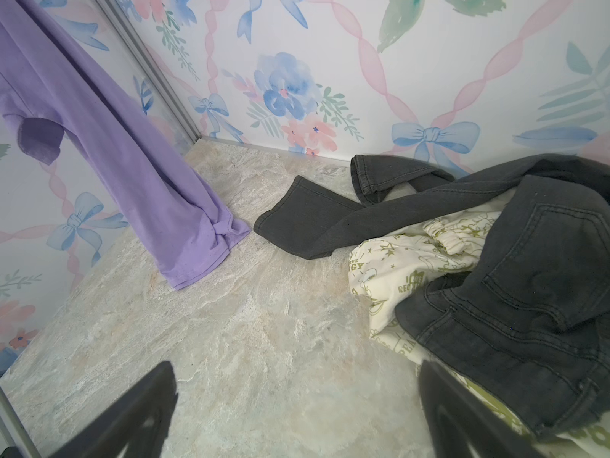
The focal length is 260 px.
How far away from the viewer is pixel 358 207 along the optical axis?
505mm

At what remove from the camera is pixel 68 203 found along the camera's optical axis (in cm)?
58.9

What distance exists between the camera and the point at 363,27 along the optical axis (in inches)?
15.41

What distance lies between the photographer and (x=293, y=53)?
0.472 metres

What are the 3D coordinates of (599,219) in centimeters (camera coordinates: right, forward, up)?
(31.6, 28.3, 1.0)

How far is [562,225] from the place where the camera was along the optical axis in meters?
0.293

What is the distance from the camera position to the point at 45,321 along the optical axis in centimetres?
60.9

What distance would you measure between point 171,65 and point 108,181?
37.6 cm

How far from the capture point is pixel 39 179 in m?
0.536

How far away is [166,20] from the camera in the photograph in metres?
0.539

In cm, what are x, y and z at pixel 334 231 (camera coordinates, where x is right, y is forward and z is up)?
(5.2, 46.3, -0.4)

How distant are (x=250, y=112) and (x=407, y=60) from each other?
382 millimetres

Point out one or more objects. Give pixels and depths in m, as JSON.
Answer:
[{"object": "dark pants", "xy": [545, 278], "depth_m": 0.298}]

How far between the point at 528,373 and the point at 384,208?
0.846 feet

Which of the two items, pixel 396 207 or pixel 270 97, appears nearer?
pixel 396 207

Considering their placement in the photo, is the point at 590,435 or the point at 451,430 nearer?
the point at 451,430

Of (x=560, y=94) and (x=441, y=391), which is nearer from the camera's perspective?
(x=441, y=391)

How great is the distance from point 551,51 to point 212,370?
24.82 inches
